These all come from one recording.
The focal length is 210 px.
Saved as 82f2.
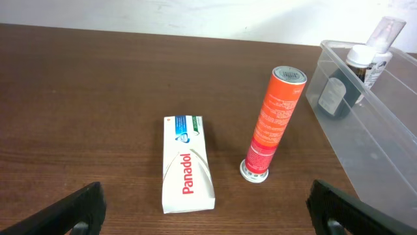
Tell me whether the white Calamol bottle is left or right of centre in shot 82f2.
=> Right
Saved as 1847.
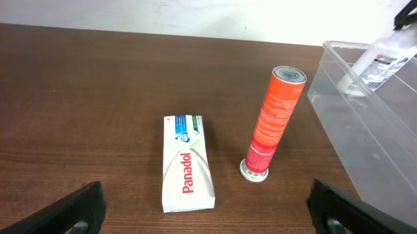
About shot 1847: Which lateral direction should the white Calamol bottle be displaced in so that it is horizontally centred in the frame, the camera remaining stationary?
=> Left
